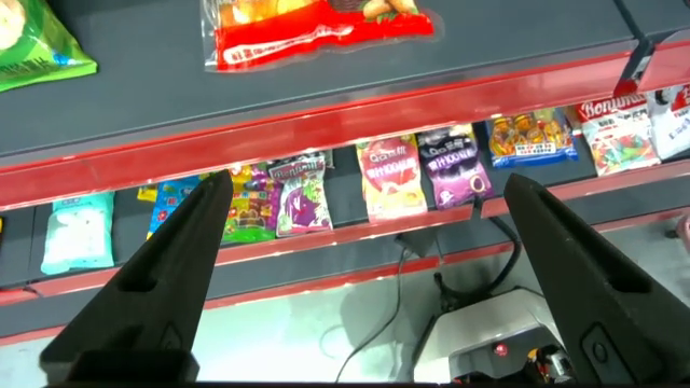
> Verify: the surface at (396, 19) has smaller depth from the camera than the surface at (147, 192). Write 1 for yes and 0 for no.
1
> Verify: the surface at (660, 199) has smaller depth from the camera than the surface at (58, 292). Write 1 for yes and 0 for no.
0
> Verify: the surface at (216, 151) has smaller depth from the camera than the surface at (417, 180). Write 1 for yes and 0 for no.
1
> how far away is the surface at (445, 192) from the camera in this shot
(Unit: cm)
66.6 centimeters
